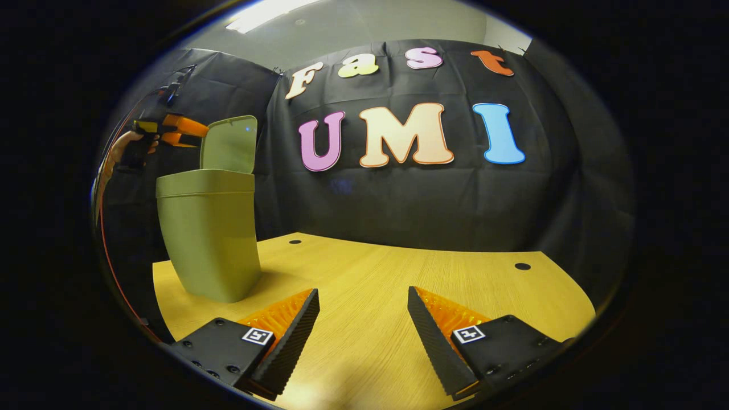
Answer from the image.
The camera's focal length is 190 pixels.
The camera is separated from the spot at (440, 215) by 60.0 centimeters.
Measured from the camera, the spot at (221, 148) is 34.3 centimeters away.
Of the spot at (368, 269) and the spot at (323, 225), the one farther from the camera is the spot at (323, 225).
